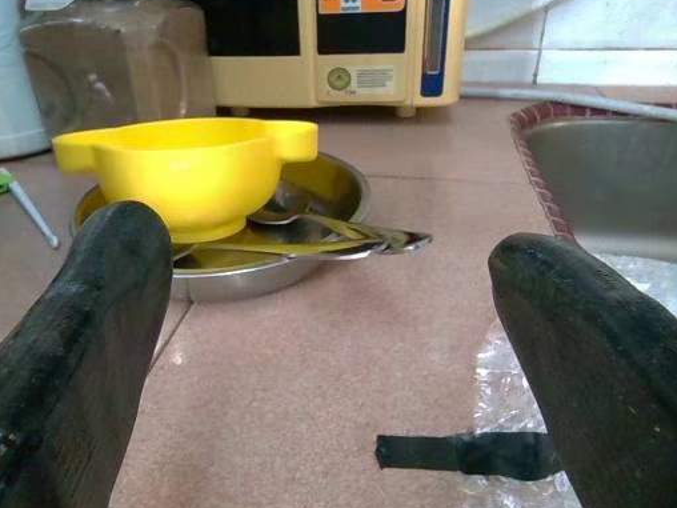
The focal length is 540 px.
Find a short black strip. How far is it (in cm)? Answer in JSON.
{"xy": [457, 452], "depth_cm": 18.0}
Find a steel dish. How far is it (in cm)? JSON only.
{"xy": [337, 198], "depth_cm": 32.2}
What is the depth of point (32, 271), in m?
0.296
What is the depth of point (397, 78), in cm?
44.3
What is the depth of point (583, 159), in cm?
51.9
